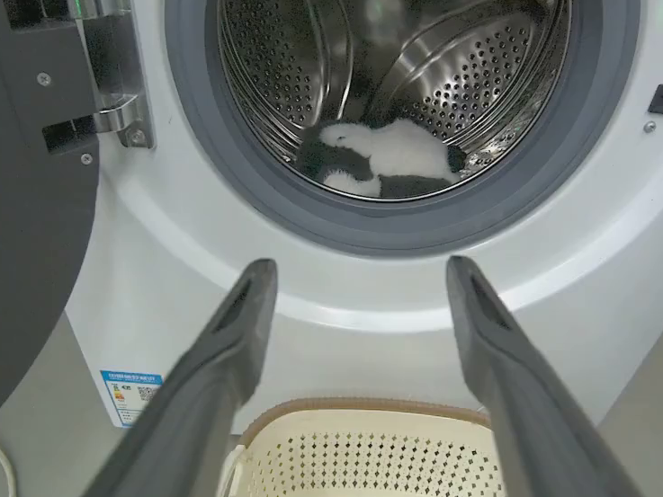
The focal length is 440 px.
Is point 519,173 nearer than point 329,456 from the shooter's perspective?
Yes

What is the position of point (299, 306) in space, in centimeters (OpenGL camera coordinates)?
(-3.3, -5.9, -45.2)

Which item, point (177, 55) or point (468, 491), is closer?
point (177, 55)

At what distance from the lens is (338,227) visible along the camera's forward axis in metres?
0.408

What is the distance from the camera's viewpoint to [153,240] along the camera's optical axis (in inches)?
15.90

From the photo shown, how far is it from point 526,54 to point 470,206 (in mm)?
138

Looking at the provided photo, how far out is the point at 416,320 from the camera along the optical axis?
447mm

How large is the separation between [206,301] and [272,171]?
0.142 metres

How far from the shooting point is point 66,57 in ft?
0.922

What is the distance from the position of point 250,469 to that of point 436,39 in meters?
0.448

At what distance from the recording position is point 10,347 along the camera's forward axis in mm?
317

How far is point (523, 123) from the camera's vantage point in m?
0.383

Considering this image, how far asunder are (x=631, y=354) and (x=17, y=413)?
2.561 ft

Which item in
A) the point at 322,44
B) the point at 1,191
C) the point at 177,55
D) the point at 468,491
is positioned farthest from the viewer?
the point at 468,491

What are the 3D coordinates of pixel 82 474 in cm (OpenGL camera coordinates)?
(-30.7, -27.9, -56.2)

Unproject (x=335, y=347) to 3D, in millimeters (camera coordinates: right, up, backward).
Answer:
(4, -104, -466)

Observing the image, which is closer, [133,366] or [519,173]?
[519,173]

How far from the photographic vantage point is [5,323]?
0.308 m

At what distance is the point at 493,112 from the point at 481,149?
0.121 feet

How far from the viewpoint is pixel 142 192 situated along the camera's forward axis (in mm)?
396

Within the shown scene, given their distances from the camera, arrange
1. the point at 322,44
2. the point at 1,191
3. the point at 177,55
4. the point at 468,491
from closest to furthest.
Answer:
the point at 1,191 < the point at 177,55 < the point at 322,44 < the point at 468,491

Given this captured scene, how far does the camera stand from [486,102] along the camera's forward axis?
1.294 feet

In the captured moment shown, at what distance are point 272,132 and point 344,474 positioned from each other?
1.323ft
